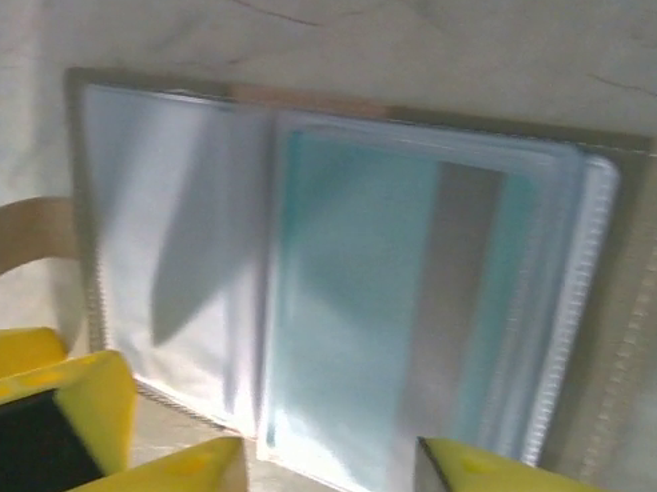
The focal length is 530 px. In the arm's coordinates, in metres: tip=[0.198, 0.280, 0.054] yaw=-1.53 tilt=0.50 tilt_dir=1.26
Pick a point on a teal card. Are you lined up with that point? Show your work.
Teal card: at (370, 306)
Spot straight below the gripper: (410, 365)
Offset right in the image ≈ -0.009 m
Offset up in the image ≈ 0.015 m
Image right, in the arm's axes = (cos(yaw), sin(yaw)) = (cos(-1.53), sin(-1.53)) = (0.041, -0.999)
Image up, in the arm's axes = (-sin(yaw), cos(yaw)) = (0.999, 0.041)
Move = offset right × image right + offset up × image up = -0.009 × (0.041, -0.999) + 0.015 × (0.999, 0.041) = (0.015, 0.010) m
New position = tip + move = (0.198, 0.280) + (0.015, 0.010) = (0.213, 0.290) m
Length of the move = √(0.015² + 0.010²) = 0.018 m
Lined up (within 0.02 m)? 0.018 < 0.02, so yes
